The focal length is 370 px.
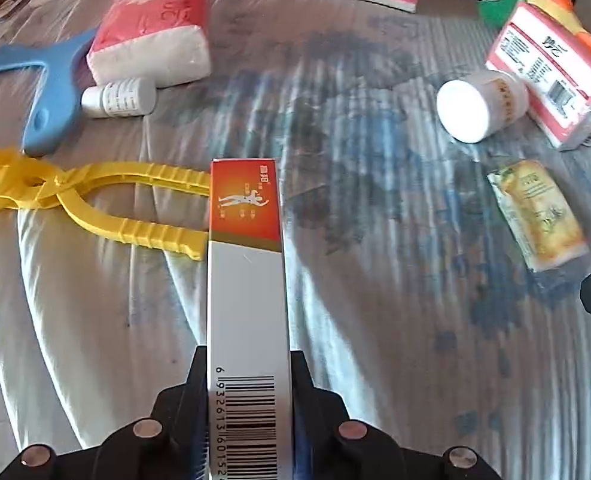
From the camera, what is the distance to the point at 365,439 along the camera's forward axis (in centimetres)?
7.2

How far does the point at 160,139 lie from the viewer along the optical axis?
0.708 feet

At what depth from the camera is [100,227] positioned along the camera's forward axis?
0.169 metres

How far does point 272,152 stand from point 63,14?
377 millimetres

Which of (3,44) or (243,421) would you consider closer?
(243,421)

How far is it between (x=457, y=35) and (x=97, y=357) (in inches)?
17.29

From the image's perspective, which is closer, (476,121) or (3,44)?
(476,121)

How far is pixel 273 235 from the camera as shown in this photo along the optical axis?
10.7 centimetres

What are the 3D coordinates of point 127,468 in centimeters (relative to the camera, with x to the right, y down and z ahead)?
(-3.2, 4.5, 5.6)

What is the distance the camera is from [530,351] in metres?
0.166

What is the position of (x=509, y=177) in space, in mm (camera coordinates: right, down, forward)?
(143, -43, 211)

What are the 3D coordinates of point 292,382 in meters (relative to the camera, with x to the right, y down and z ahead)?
(0.000, 0.038, 0.094)

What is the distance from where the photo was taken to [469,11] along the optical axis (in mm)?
386

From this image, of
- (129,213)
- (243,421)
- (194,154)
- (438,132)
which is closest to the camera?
(243,421)

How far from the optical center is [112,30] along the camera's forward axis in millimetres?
207

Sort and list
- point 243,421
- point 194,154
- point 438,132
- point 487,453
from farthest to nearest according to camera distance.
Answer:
point 438,132 → point 194,154 → point 487,453 → point 243,421

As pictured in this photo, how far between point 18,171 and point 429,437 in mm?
268

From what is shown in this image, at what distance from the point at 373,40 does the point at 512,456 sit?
33.2 cm

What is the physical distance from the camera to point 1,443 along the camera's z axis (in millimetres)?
114

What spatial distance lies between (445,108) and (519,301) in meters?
0.136

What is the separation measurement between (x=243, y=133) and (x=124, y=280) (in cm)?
11.6

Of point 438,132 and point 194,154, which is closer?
point 194,154

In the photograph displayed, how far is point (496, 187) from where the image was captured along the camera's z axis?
211mm
